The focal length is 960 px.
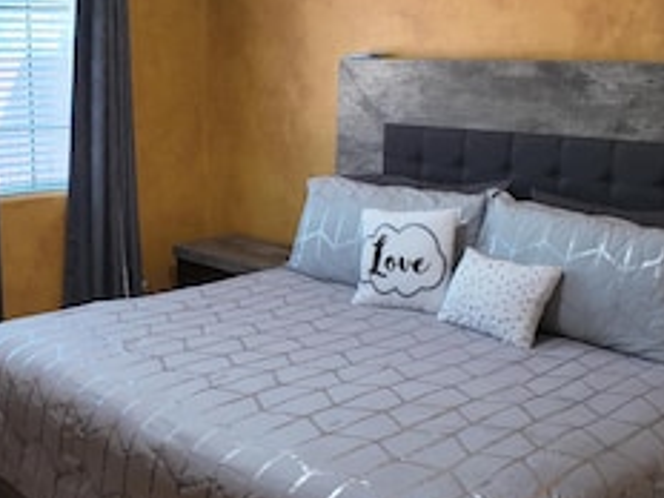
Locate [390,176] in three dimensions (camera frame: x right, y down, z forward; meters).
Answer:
(0.25, -0.32, 4.22)

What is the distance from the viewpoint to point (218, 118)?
203 inches

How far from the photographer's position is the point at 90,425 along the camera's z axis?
102 inches

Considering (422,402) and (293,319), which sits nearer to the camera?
(422,402)

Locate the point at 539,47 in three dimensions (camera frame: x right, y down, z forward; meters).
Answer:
(0.80, -0.79, 3.84)

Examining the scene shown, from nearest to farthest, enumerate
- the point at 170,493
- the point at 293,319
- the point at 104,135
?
the point at 170,493, the point at 293,319, the point at 104,135

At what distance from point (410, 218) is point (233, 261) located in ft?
3.96

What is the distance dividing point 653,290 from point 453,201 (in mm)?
885

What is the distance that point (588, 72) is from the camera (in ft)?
11.9

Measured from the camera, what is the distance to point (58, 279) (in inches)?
184

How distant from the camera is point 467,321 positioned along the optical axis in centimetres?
331

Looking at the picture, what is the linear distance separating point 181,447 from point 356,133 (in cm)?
233

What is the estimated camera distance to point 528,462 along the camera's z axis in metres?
2.28

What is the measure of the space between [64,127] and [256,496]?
9.64ft

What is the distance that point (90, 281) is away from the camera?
464cm

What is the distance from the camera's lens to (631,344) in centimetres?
311

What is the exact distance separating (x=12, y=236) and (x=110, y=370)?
6.48 feet

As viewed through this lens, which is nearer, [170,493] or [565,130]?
[170,493]

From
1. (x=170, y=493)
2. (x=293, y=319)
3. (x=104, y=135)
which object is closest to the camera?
(x=170, y=493)

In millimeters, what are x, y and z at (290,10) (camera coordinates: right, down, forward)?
(-213, -1177, 4696)

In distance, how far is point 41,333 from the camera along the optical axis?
3071 millimetres

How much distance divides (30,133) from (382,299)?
6.71ft

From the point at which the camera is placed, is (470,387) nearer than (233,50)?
Yes
